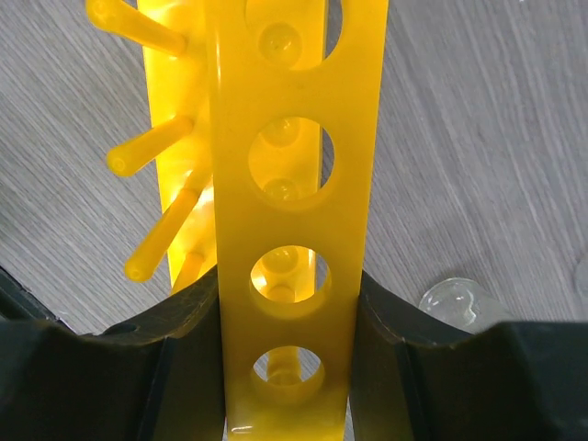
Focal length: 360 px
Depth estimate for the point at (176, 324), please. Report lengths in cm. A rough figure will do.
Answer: 8
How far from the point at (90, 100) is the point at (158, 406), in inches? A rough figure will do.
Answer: 6
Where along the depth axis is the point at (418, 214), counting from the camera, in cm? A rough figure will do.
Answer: 20
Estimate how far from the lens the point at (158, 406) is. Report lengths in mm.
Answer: 61
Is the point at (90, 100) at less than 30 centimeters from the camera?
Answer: Yep.
